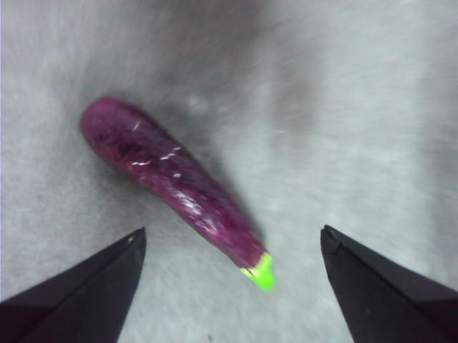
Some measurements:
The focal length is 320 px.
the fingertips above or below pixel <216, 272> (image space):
above
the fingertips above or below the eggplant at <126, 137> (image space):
below
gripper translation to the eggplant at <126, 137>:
6.7 centimeters to the left, 2.1 centimeters up, 8.3 centimeters forward
